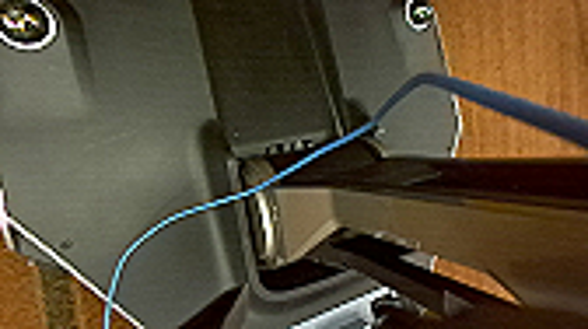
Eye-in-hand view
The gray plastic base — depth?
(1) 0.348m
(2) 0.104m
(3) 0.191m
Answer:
1
